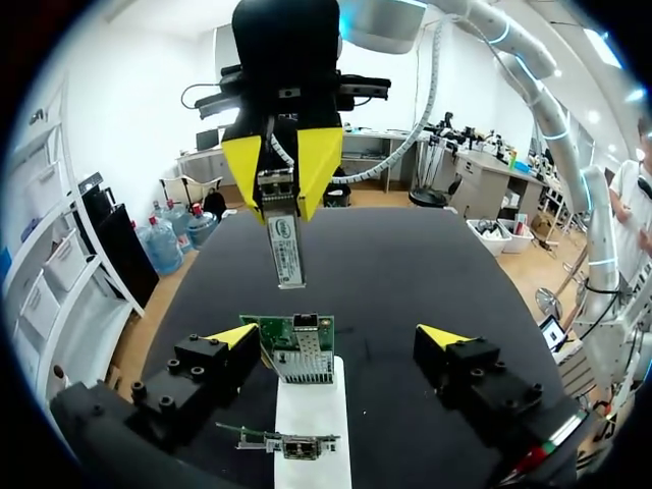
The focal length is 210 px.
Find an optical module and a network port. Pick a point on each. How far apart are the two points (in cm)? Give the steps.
Optical module: pixel (285, 251), depth ≈ 11.3 cm
Network port: pixel (307, 323), depth ≈ 13.1 cm
Gap in the image plane ≈ 4.7 cm
Depth gap = 13.1 - 11.3 = 1.8 cm
Straight-line distance = sqrt(gap in the image plane^2 + depth gap^2) = sqrt(4.7^2 + 1.8^2) = 5.0 cm
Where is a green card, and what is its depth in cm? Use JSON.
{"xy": [267, 328], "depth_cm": 14.2}
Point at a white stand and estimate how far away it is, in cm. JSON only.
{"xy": [311, 418], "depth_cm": 18.1}
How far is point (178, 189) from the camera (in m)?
1.51
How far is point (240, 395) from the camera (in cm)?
19.8
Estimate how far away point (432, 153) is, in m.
2.06
